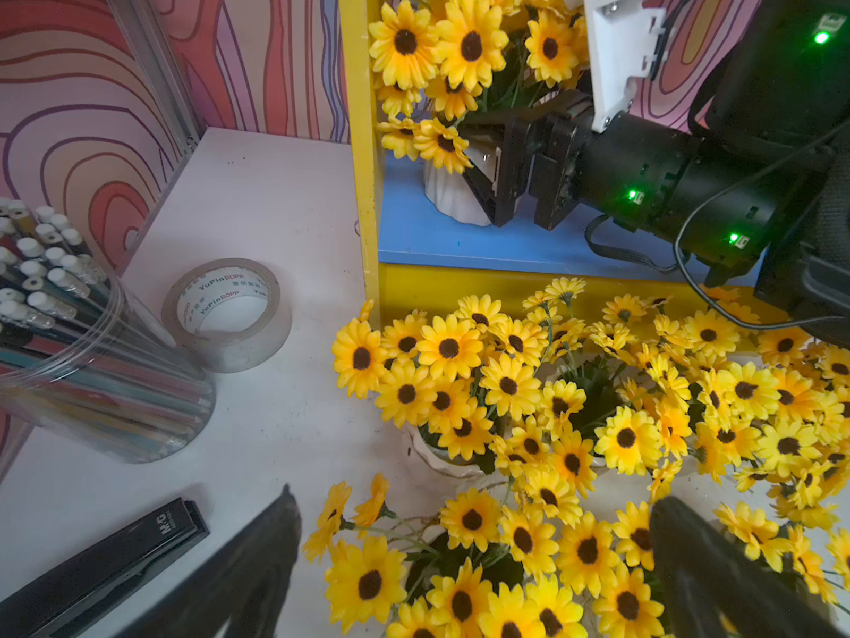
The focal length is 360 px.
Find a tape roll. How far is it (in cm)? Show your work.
Pixel: (223, 280)
Edges: (194, 268), (266, 360)
Size in the image = sqrt((266 - 194)^2 + (360 - 268)^2) = 117 px
True size ≈ 10.9 cm
Distance from the camera = focal length * true size / size in the image = 360 * 10.9 / 117 = 33.5 cm
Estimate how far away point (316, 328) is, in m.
0.385
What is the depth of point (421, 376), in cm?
21.9
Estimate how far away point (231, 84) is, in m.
0.515
